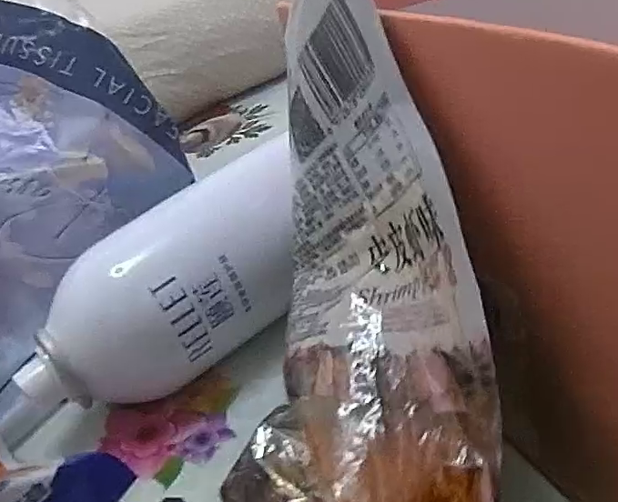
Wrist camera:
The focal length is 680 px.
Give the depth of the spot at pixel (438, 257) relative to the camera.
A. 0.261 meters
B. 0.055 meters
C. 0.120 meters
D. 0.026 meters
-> C
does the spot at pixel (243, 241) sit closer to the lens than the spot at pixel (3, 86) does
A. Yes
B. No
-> A
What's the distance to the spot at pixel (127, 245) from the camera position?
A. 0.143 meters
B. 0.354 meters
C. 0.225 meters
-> C
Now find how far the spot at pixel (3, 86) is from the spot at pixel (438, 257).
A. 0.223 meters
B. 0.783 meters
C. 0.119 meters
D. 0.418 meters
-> A
